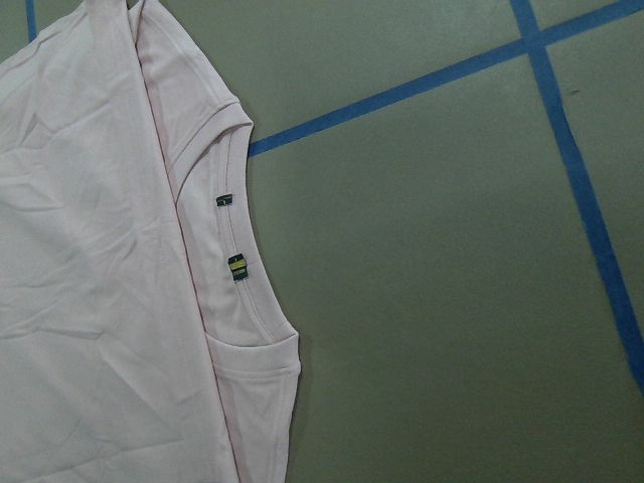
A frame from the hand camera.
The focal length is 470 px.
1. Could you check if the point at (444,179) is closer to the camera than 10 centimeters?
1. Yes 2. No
2
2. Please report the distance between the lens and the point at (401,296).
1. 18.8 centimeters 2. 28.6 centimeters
2
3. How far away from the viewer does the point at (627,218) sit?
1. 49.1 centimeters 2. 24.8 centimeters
2
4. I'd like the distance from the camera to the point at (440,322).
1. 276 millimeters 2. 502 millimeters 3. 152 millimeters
1
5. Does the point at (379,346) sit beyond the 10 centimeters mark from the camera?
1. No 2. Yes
2
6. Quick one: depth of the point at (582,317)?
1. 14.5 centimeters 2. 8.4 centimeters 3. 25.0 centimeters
3
